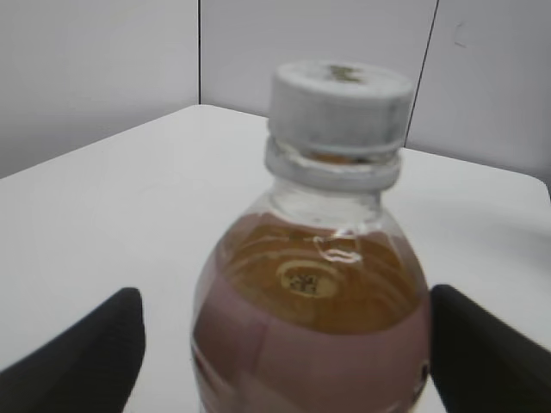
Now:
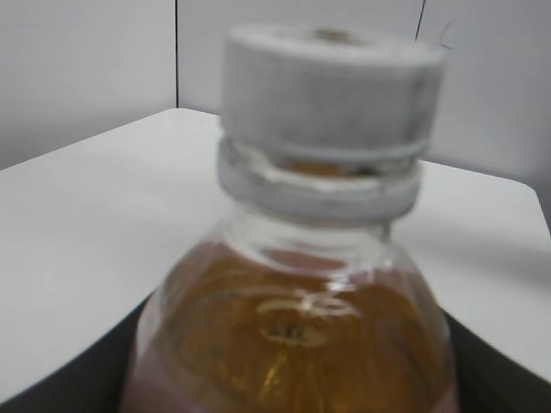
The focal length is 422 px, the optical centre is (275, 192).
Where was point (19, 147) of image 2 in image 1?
[60, 140]
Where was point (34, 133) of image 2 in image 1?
[73, 127]
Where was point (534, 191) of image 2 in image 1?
[543, 183]
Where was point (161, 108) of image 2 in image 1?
[185, 105]
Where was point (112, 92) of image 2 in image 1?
[143, 89]
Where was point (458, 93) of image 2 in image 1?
[470, 89]
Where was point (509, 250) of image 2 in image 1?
[514, 237]
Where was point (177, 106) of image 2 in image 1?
[200, 102]
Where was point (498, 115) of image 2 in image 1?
[510, 111]
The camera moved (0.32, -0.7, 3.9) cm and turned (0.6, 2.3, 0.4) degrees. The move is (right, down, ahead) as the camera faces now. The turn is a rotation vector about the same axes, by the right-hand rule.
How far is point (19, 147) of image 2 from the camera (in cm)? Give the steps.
Match in image 1: (60, 140)
Lens distortion: small
Corrected for the turn = (60, 140) rotated by (-0.6, -2.3, -0.4) degrees = (38, 145)
Shift in x = 38 - 19 = 19 px
Pixels from centre = 38 - 275 = -237 px
Depth = (focal length · move right - pixels from centre · move ahead) / shift = (422 · 0.32 - (-237) · 3.9) / 19 = (135.04 - (-924.3)) / 19 = 1059.34 / 19 = 55.8 cm
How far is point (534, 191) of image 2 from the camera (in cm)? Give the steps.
Match in image 1: (543, 183)
Lens distortion: small
Corrected for the turn = (543, 183) rotated by (-0.6, -2.3, -0.4) degrees = (520, 186)
Shift in x = 520 - 534 = -14 px
Pixels from centre = 520 - 275 = 245 px
Depth = (focal length · move right - pixels from centre · move ahead) / shift = (422 · 0.32 - 245 · 3.9) / (-14) = (135.04 - 955.5) / (-14) = -820.46 / (-14) = 58.6 cm
